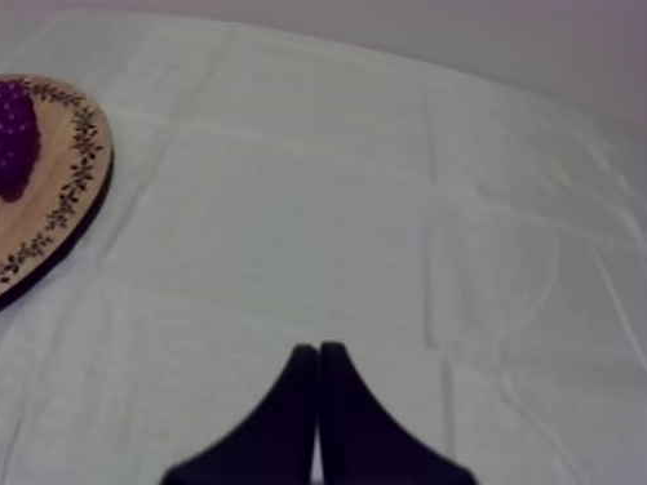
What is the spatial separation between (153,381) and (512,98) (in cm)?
54.1

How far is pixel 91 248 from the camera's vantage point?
0.31 m

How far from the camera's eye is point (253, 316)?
0.30m

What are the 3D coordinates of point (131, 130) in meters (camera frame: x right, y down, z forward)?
(-0.162, -0.094, 0.395)

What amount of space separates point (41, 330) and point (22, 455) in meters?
0.08

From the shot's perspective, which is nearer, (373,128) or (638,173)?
(373,128)

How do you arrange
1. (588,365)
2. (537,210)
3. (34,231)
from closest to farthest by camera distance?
(34,231) → (588,365) → (537,210)

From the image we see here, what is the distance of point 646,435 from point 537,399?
10.7 centimetres

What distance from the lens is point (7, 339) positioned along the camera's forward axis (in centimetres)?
24.8

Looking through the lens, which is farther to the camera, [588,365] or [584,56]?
[584,56]

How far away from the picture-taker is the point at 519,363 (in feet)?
1.08

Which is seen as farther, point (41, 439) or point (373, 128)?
point (373, 128)

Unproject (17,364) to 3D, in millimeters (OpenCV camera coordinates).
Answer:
(-174, 69, 241)

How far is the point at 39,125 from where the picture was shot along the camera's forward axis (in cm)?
34.8

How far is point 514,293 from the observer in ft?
1.22

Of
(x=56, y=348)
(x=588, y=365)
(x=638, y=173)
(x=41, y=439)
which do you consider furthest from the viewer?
(x=638, y=173)

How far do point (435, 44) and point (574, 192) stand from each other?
0.26 meters

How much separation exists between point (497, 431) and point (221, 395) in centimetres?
17.3

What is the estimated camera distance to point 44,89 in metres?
0.39

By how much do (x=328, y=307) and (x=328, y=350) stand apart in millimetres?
220

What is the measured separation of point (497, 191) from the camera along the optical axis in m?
0.45

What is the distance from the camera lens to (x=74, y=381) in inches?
9.69

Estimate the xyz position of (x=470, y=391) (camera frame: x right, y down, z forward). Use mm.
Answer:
(95, 97, 307)
